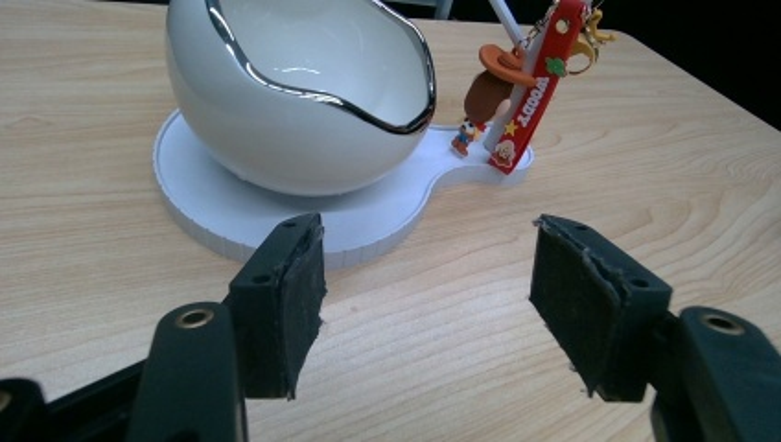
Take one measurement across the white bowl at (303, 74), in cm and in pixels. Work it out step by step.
Physical size: about 12.7 cm
Edges: (175, 98), (433, 98)
Apparent size = 433 - 175 = 258 px
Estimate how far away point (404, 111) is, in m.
0.242
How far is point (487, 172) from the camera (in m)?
0.286
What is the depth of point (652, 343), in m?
0.070
